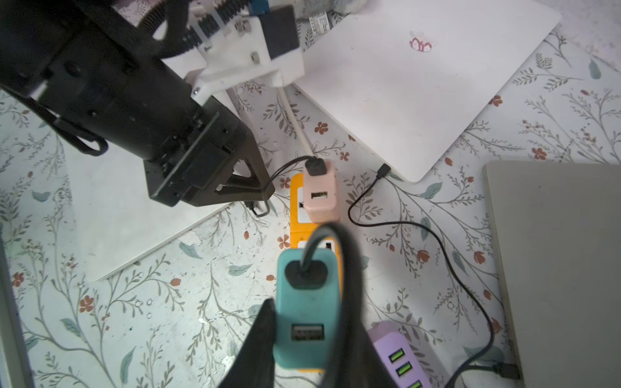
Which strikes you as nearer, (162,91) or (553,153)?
(162,91)

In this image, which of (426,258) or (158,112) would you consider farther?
(426,258)

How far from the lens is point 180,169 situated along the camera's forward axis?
126 millimetres

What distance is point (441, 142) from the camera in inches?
9.45

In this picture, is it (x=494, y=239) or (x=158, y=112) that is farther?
(x=494, y=239)

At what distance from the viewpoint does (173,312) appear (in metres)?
0.22

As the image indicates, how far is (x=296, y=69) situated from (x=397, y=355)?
22.3 cm

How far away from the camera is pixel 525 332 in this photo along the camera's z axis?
18.5 centimetres

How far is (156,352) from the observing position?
0.689 feet

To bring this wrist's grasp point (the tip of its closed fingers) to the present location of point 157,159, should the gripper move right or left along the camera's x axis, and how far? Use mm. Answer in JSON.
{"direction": "left", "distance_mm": 93}

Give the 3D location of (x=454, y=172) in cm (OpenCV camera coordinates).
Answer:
(16.4, -1.9, 24.2)

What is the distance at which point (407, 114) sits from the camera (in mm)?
254

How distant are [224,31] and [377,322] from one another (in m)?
0.25

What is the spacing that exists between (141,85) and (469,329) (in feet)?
0.98

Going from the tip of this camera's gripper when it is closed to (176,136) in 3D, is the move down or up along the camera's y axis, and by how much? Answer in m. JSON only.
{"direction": "up", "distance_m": 0.081}

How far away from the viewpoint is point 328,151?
0.26 m

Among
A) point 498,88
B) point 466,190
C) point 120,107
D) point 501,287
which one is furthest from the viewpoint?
point 498,88

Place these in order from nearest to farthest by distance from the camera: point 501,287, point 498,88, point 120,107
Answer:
point 120,107 → point 501,287 → point 498,88

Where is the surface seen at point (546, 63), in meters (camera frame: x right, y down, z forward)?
(0.304, -0.150, 0.275)

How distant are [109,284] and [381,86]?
0.37m

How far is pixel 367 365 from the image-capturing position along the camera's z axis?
62 mm

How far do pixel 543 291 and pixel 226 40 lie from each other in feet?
1.04

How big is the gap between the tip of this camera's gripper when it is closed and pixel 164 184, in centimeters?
10.4

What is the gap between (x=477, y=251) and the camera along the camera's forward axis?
21.6 cm

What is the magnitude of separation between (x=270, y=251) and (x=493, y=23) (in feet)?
1.28

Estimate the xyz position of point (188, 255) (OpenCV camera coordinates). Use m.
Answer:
(-0.130, 0.066, 0.236)

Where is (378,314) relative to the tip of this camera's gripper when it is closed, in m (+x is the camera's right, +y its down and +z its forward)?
(0.067, 0.059, 0.110)
